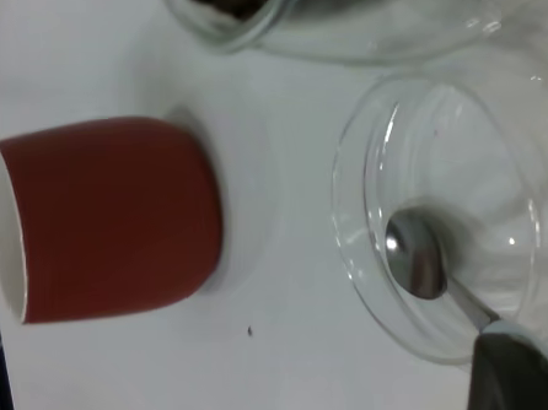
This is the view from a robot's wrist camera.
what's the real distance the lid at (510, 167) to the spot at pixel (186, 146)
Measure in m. About 0.180 metres.
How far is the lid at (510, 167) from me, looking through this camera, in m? About 0.190 metres.
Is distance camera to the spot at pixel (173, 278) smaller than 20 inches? Yes.
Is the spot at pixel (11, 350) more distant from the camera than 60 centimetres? Yes.
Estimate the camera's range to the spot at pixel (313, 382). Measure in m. About 0.292 metres.
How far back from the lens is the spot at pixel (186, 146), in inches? About 13.4 inches.
